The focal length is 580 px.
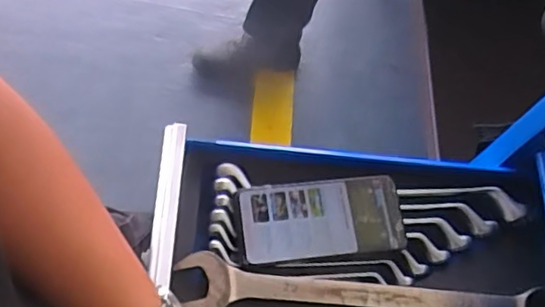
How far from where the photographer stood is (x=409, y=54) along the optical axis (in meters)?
1.493

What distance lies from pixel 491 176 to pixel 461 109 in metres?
0.944

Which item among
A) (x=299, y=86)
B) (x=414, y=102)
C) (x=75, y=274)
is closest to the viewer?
(x=75, y=274)

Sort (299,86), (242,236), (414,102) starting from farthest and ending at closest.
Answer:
(299,86) → (414,102) → (242,236)

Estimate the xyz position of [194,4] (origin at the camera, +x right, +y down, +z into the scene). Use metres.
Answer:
(-0.233, -0.448, 1.710)

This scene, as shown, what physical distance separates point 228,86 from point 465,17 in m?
0.624

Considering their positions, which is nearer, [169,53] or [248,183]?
[248,183]

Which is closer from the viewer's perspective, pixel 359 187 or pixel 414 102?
pixel 359 187

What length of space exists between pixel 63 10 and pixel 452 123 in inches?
44.37

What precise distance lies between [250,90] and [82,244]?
117.6cm

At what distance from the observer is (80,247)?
40.6cm

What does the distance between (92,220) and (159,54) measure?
49.60 inches

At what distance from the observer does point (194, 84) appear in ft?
5.205

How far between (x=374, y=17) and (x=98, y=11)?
2.566ft

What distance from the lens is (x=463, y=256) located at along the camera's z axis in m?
0.587

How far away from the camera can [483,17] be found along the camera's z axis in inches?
51.95

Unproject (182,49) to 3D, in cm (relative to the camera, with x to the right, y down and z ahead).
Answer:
(-25.5, -29.4, 161.5)

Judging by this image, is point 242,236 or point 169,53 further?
point 169,53

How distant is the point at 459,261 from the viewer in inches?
22.96

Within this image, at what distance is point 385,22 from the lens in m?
1.516

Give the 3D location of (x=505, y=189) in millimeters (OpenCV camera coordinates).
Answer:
(237, 36, 601)

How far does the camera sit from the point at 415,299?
0.545 m

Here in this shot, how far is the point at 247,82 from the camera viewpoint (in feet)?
5.131
